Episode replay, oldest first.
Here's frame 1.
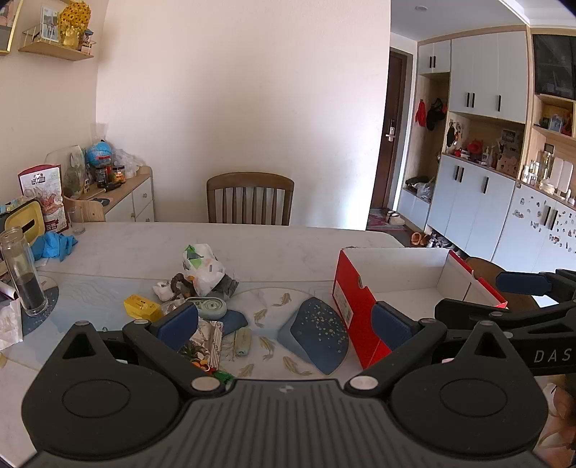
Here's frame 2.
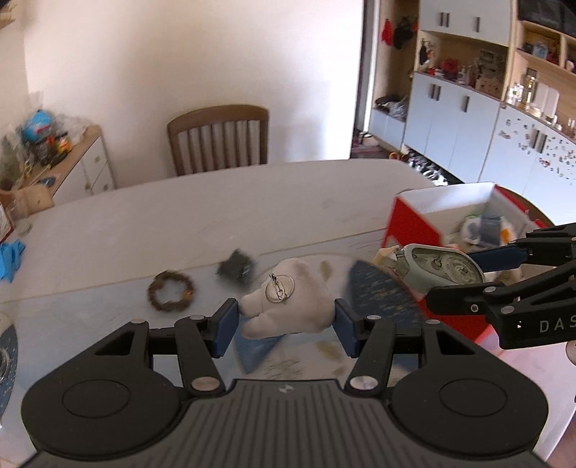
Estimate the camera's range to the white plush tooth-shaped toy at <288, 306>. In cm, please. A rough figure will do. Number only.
14
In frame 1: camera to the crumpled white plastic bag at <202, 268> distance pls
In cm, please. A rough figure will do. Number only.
49
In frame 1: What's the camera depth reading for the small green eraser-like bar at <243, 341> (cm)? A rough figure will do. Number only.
40
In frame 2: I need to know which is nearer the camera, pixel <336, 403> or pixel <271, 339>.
pixel <336, 403>
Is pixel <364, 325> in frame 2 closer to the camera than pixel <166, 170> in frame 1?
Yes.
